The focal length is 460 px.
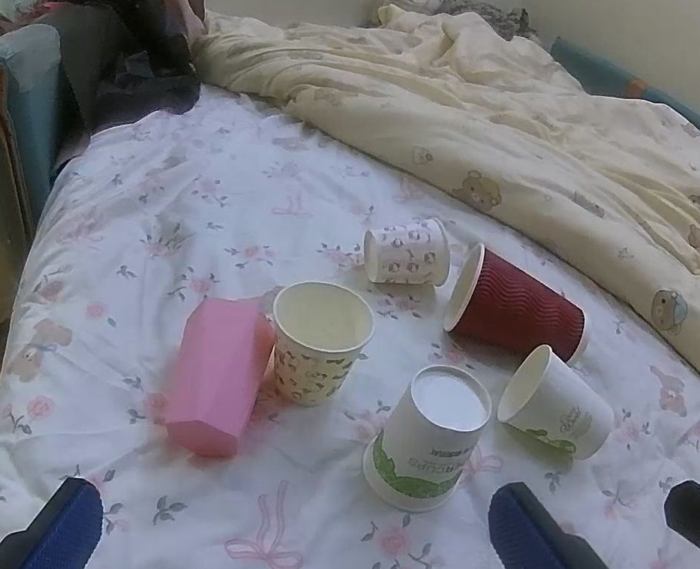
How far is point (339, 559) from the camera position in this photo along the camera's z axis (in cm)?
24.3

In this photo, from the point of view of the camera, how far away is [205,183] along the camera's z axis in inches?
21.29

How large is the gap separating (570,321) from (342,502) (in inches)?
10.23

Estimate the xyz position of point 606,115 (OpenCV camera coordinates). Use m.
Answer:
(0.566, -0.384, 0.856)

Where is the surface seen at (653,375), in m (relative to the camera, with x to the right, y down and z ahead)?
(0.331, 0.083, 0.415)

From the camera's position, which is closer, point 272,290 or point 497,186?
point 272,290

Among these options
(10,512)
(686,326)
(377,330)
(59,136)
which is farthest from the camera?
(59,136)

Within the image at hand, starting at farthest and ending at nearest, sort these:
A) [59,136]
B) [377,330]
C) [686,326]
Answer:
1. [59,136]
2. [686,326]
3. [377,330]

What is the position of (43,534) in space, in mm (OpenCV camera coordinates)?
(-60, 48, 66)

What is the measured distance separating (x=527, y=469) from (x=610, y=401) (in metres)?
0.13

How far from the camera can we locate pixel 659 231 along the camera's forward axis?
58.9 cm

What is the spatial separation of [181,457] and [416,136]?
53.0cm

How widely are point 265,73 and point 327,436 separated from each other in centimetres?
71.7

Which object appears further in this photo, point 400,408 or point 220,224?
point 220,224

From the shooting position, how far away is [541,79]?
3.588 ft

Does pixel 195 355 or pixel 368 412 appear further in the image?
pixel 368 412

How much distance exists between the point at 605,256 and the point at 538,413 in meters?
0.28

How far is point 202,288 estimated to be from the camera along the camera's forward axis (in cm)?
40.5

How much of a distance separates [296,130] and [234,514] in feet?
2.04

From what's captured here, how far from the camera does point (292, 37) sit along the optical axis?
120.9cm

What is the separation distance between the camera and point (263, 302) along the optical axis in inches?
16.06

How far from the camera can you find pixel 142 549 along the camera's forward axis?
0.21m

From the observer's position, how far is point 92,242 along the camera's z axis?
408 mm
